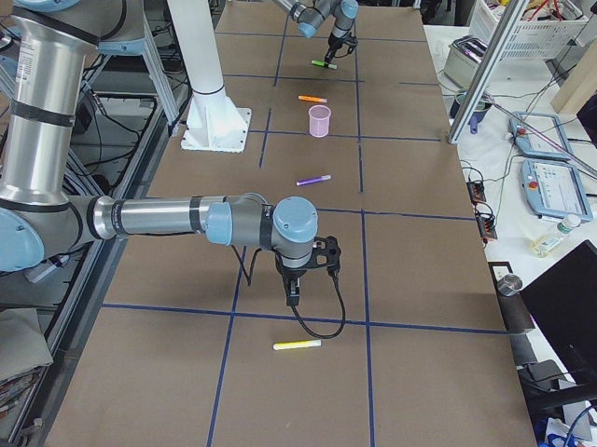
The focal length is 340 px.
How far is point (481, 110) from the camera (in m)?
1.630
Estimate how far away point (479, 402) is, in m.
0.891
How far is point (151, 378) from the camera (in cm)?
92.3
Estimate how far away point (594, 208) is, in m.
1.354
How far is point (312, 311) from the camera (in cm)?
102.9
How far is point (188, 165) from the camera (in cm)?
137.1
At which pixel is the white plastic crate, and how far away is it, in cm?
(545, 29), 184.4 cm
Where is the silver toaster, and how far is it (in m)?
(465, 54), 1.770 m
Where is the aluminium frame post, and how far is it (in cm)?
(492, 61), 113.0 cm
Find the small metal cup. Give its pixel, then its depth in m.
(509, 285), 1.088 m
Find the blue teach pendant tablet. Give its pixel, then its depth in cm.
(534, 134), 154.5 cm
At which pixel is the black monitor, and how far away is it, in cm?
(562, 302), 85.7 cm
